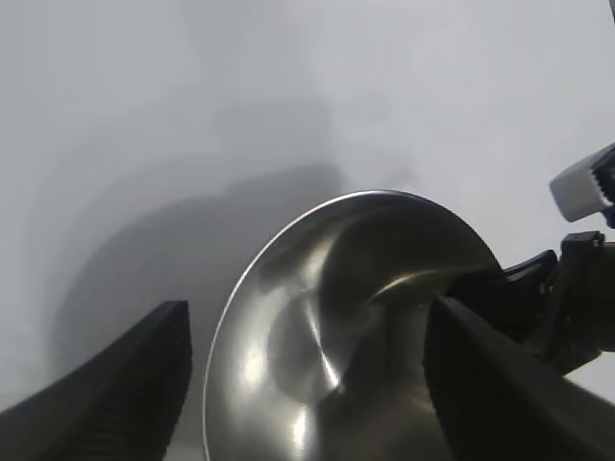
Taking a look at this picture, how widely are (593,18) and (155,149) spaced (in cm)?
50.5

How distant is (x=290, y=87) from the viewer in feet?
1.331

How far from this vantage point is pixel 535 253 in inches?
18.79

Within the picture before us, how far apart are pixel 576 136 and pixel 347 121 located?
0.260 metres

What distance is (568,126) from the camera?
0.514 m

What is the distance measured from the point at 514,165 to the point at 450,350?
412mm

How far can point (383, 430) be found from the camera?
336mm

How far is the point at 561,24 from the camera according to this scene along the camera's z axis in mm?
547

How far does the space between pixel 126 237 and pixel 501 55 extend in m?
0.398

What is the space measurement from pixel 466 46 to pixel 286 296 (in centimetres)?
32.0

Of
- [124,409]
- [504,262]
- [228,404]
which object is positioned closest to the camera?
[124,409]

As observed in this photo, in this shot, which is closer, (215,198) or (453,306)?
(453,306)

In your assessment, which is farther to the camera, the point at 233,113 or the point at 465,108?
the point at 465,108

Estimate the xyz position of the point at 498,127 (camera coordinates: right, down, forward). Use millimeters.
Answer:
(178, -90, 477)

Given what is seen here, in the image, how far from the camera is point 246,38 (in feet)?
1.294

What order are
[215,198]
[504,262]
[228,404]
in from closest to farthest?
[228,404] → [215,198] → [504,262]

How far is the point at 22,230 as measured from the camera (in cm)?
30.9

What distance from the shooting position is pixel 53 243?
31.6cm

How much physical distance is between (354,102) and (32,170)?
0.817 feet

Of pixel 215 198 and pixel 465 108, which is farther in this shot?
pixel 465 108

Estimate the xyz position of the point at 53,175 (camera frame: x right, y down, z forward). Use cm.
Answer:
(-16.4, -2.9, 32.1)

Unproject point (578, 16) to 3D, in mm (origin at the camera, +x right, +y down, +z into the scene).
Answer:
(295, -226, 555)

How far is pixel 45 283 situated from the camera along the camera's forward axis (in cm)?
31.2
